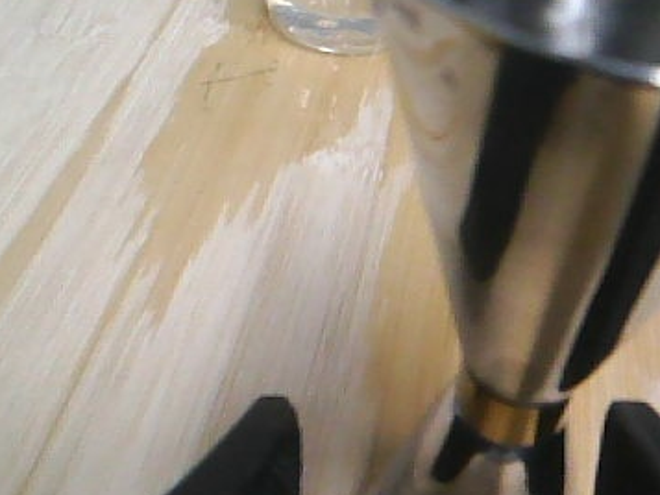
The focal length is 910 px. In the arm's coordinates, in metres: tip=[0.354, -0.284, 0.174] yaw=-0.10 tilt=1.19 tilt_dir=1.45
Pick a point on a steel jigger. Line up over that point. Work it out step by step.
Steel jigger: pixel (636, 13)
Going straight down, the gripper lands at: (453, 461)
Offset right in the picture: about 0.014 m
Offset up in the picture: about 0.021 m
Picture right, in the arm's axes = (cos(yaw), sin(yaw)) = (cos(-0.10), sin(-0.10)) = (0.995, -0.100)
Picture up, in the arm's axes = (-sin(yaw), cos(yaw)) = (0.100, 0.995)
Move = offset right * picture right + offset up * picture up = 0.014 * (0.995, -0.100) + 0.021 * (0.100, 0.995) = (0.016, 0.019) m
New position = tip + move = (0.354, -0.284) + (0.016, 0.019) = (0.370, -0.265) m
Length of the move = sqrt(0.016^2 + 0.019^2) = 0.025 m
Lined up to begin with (within 0.02 m)? 0.025 >= 0.02, so no
